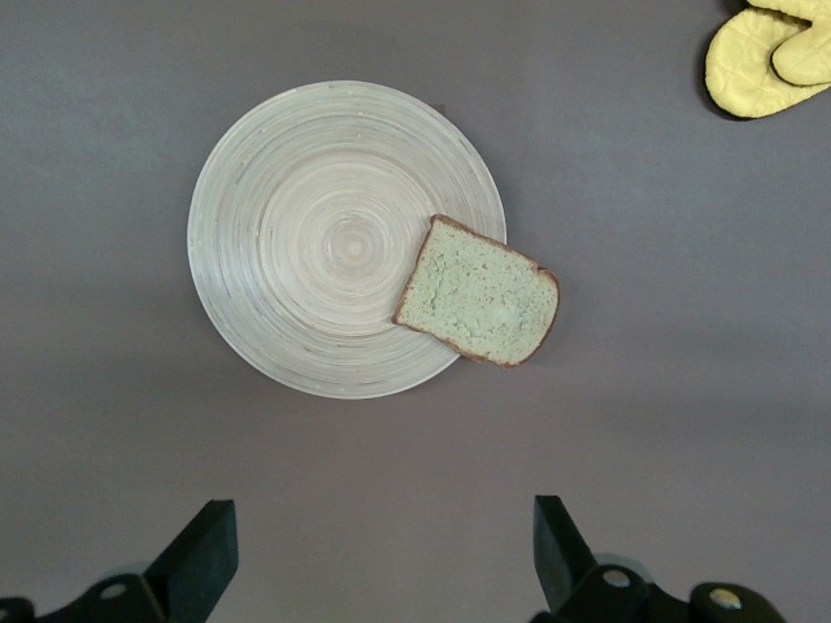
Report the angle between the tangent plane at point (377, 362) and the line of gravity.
69 degrees
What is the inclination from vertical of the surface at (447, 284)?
72 degrees
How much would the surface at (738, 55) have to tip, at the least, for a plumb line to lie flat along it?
89 degrees
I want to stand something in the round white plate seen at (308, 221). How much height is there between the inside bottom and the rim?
25 millimeters
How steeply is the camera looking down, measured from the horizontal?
81 degrees
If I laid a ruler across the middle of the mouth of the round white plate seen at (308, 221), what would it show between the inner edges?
284 millimeters
